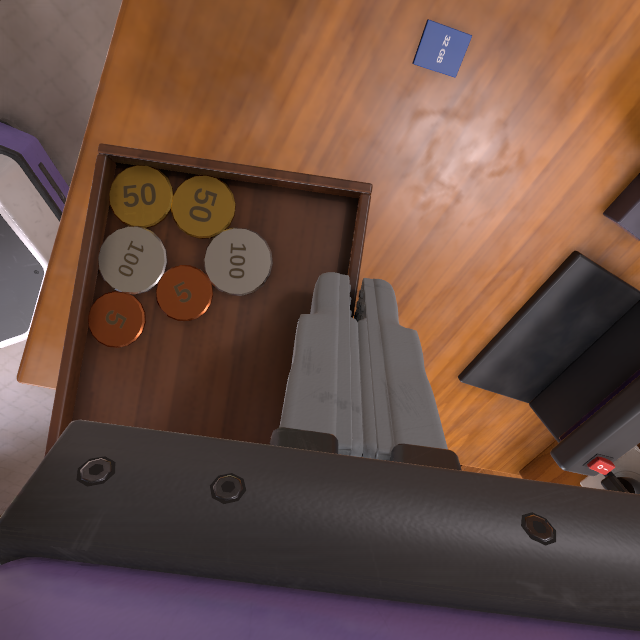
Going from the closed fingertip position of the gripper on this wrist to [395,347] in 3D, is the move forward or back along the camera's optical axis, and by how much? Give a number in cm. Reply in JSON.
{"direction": "back", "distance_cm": 4.2}

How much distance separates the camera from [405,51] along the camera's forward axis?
269mm

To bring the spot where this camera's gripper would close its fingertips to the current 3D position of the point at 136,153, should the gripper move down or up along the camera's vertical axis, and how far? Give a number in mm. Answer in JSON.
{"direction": "up", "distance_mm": 57}

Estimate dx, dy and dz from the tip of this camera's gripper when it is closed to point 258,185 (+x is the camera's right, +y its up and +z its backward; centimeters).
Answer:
(-3.3, 4.8, -1.2)

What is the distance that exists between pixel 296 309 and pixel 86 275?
0.076 meters

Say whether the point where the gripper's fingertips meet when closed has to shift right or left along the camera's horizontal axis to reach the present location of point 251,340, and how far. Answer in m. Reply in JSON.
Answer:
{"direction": "left", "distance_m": 0.036}

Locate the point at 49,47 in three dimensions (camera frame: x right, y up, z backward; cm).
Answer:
(-51.8, 52.2, -83.8)

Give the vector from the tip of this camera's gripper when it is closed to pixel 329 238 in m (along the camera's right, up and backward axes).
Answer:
(-0.007, 0.027, -0.011)

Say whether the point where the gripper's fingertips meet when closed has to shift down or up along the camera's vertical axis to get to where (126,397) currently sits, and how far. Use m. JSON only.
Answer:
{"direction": "down", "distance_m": 0.032}

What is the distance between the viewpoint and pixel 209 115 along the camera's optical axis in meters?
0.266

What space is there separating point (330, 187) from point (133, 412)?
10.9 centimetres

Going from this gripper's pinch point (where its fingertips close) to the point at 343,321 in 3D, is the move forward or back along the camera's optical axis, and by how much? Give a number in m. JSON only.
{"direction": "back", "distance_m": 0.033}

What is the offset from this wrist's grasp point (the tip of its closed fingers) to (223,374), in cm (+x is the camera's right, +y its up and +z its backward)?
(-4.6, -2.3, -0.9)

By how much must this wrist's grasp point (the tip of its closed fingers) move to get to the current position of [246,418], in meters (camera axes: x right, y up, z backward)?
(-0.037, -0.039, -0.008)

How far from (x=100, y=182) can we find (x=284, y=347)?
8.9cm

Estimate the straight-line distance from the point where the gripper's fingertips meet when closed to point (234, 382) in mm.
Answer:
50

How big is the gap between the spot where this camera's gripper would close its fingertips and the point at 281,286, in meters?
0.028

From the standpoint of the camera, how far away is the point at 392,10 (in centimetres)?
25.4

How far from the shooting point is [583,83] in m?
0.307

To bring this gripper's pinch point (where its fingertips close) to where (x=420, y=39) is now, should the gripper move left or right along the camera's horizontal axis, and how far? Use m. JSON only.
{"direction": "right", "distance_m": 0.051}
